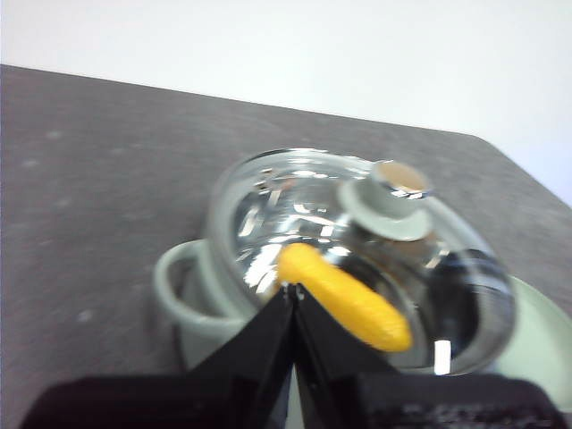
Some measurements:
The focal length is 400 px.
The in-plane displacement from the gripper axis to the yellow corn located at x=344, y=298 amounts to 4.2 cm right and 10.8 cm down.
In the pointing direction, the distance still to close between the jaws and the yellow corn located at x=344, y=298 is 17.2 cm.
